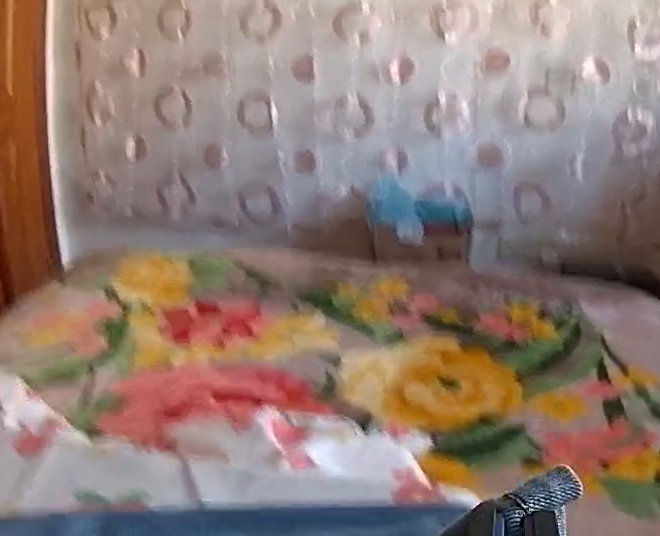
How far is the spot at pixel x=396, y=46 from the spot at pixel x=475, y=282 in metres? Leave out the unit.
0.91
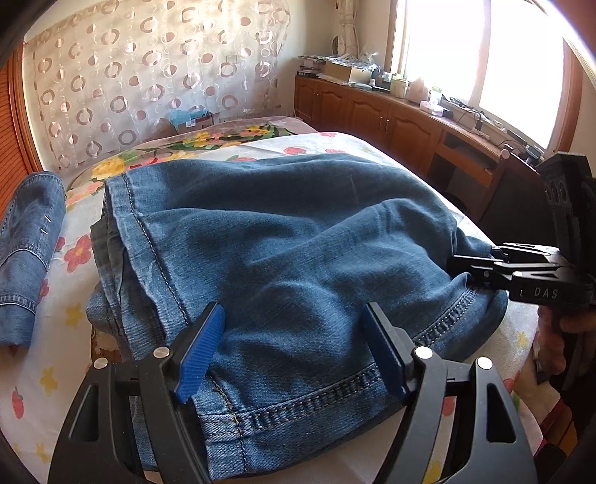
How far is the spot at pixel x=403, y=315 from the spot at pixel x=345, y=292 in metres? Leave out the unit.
0.04
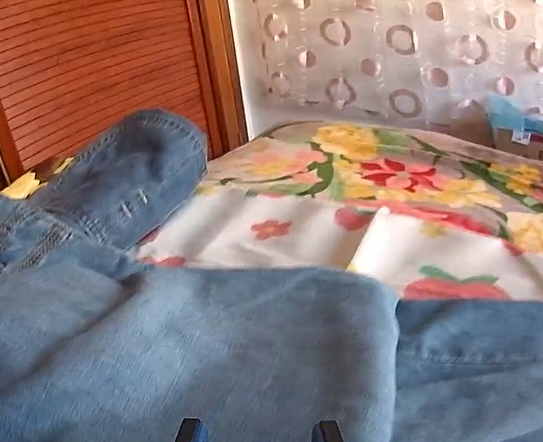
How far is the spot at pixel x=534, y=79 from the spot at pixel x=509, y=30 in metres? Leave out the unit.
0.22
